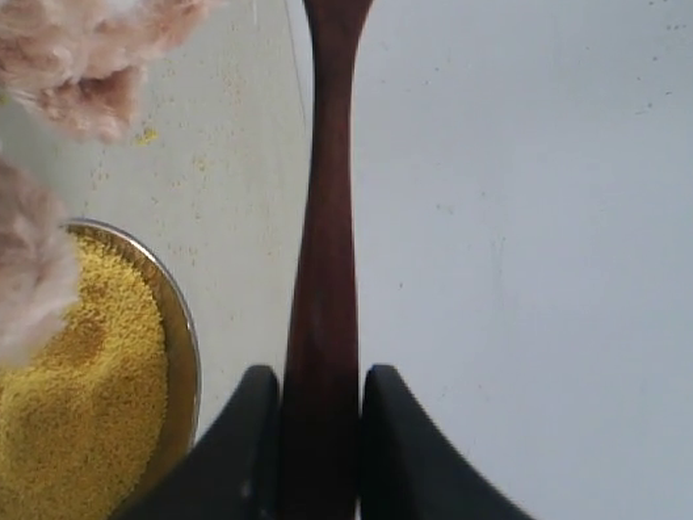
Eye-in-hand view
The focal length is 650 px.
The surface at <496, 423> appears at a camera distance of 0.552 metres.
A straight line from the surface at <622, 478> to the surface at <591, 113> would be 0.279 metres long.
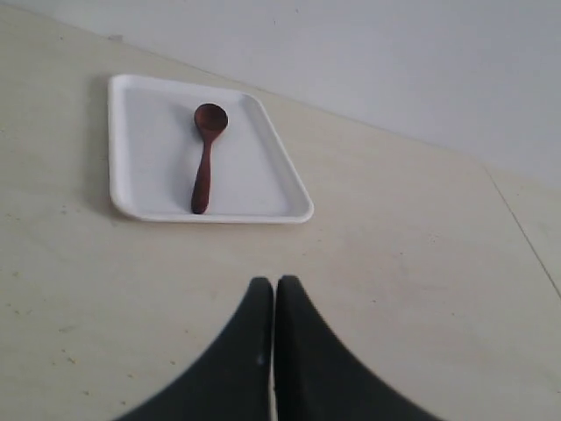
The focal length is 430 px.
The surface at <359, 253> appears at a camera distance of 0.433 metres.
A straight line from the surface at <182, 167> to the surface at <359, 253> would be 0.201 metres long.
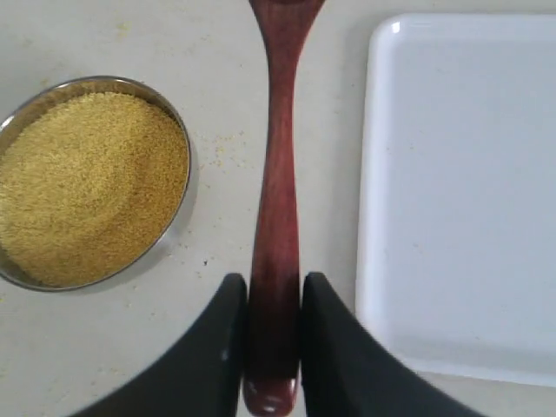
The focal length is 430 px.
The surface at <208, 328> appears at a camera distance of 0.086 metres.
A straight line from the surface at <60, 389> to the surface at <208, 328> would be 0.255 metres long.
